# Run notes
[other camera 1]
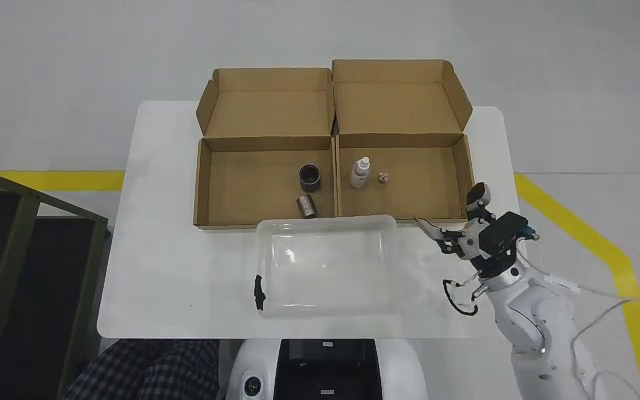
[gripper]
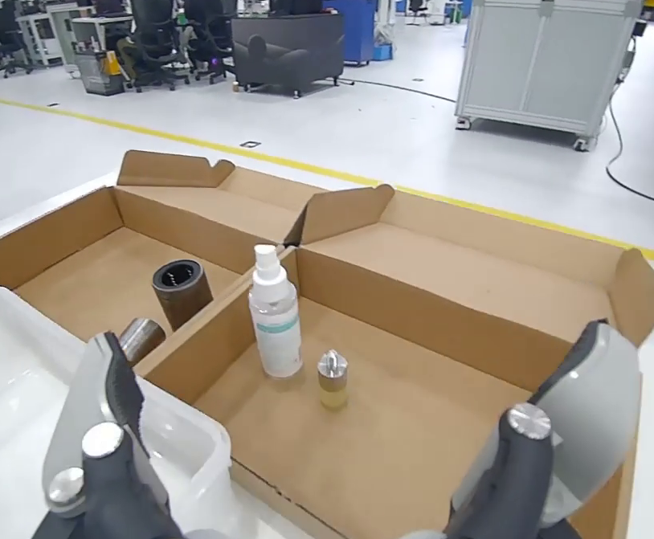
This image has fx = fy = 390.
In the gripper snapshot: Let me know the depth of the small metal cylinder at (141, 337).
approximately 35.2 centimetres
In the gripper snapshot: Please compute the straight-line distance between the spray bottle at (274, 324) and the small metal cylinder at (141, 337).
approximately 13.7 centimetres
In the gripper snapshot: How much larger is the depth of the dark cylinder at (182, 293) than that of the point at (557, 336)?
approximately 6.8 centimetres
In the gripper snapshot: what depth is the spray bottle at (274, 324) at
approximately 31.0 centimetres
